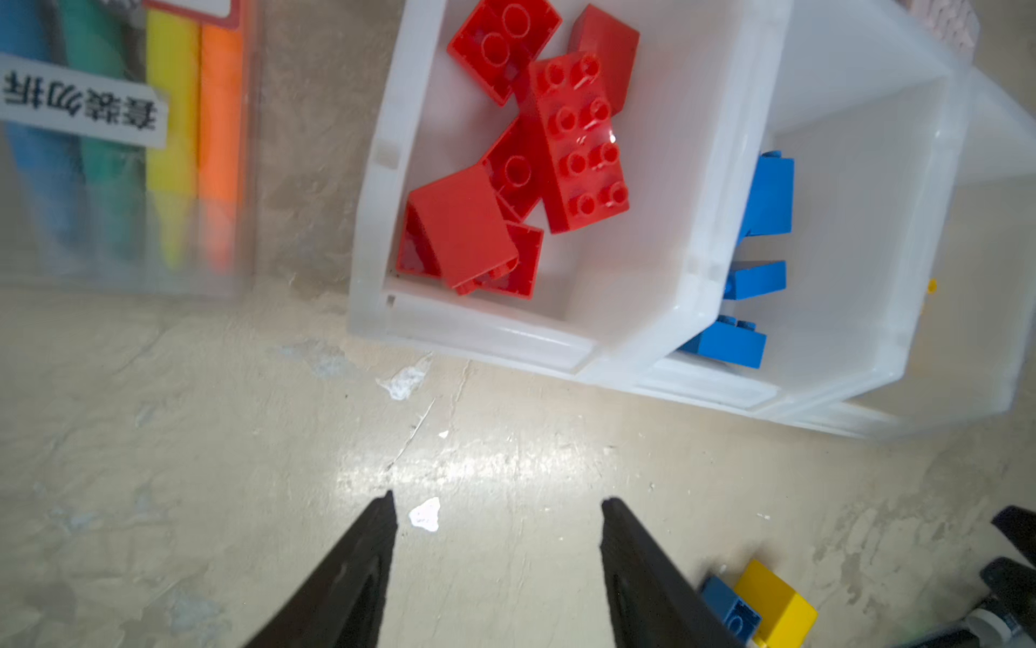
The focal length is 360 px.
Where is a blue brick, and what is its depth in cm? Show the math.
Position in the image: (731, 343)
Opposite edges: (719, 360), (729, 317)
Size in pixels = √((729 - 719)² + (360 - 317)²) = 44 px
Physical size ≈ 2.4 cm
Depth = focal length · physical size / size in pixels = 360 · 2.4 / 44 = 19.6 cm
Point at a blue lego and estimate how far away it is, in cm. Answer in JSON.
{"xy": [739, 617], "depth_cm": 24.4}
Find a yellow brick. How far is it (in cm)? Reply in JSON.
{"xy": [789, 615], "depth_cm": 24.3}
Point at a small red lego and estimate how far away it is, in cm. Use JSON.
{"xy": [502, 39], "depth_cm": 16.0}
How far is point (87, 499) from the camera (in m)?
0.152
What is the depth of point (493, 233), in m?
0.148
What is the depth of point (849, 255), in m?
0.188
